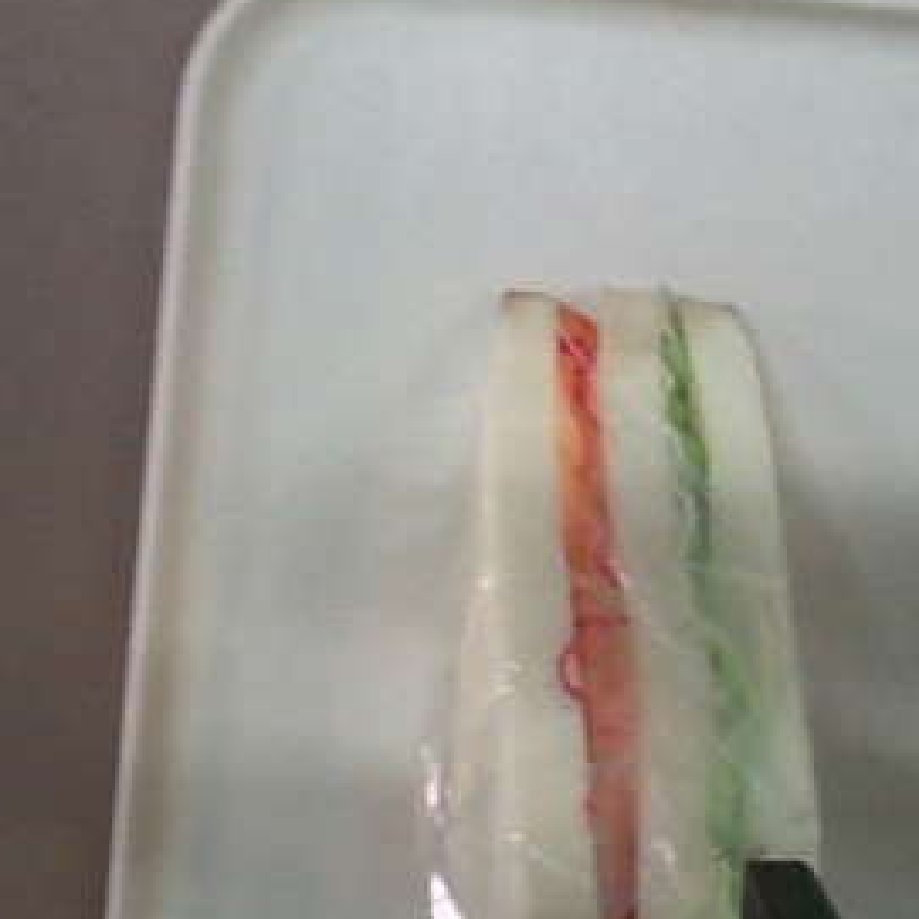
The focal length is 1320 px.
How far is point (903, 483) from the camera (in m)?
0.246
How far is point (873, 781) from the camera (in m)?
0.252
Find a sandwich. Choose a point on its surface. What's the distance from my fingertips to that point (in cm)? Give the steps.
Where the fingertips would meet: pixel (346, 824), depth ~ 16.3 cm
Sandwich: pixel (625, 764), depth ~ 18.2 cm
Ahead = object depth - fingertip depth = 18.2 - 16.3 = 1.9 cm
Right of the fingertips ~ 3.7 cm
Down from the fingertips ~ -0.2 cm
Total distance = sqrt(ahead**2 + right**2 + down**2) = sqrt(1.9**2 + 3.7**2 + (-0.2)**2) = 4.2 cm
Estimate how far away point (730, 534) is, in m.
0.212
